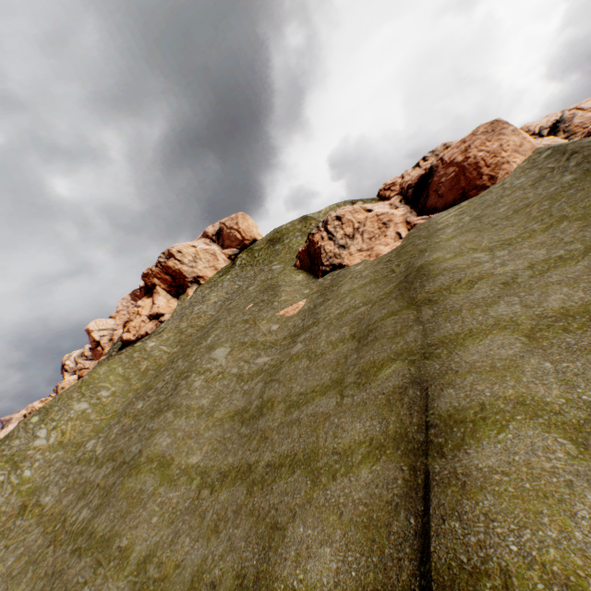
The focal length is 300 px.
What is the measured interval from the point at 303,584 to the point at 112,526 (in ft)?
35.2

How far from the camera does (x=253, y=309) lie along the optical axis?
2917 cm

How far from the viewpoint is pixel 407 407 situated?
8078mm

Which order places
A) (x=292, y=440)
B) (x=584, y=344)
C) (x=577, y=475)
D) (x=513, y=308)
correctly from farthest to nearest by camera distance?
(x=292, y=440) → (x=513, y=308) → (x=584, y=344) → (x=577, y=475)

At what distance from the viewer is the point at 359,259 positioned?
88.2ft

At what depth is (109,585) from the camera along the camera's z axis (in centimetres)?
991

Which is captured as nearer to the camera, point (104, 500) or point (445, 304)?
point (445, 304)

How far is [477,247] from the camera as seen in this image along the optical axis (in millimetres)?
13773

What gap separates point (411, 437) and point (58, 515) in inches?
784

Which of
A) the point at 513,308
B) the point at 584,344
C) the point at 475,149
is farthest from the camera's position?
the point at 475,149

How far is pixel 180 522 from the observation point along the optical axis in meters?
10.7

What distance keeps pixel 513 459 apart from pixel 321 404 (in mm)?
6862

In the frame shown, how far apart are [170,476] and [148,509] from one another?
4.63 ft

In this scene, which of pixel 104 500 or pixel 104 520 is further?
pixel 104 500

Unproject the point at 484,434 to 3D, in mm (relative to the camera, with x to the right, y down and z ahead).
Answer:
(3769, 2774, 5898)

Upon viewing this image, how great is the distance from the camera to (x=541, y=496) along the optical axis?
4.34m

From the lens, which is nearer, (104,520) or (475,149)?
(104,520)

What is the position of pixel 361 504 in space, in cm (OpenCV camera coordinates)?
(149, 473, 668)

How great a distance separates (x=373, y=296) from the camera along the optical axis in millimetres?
17250

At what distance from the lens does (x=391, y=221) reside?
88.6 ft

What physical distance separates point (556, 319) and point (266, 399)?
11.7 m

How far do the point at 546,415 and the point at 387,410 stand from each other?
151 inches

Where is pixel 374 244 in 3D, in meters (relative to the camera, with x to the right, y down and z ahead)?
(7.19, -4.67, 26.91)
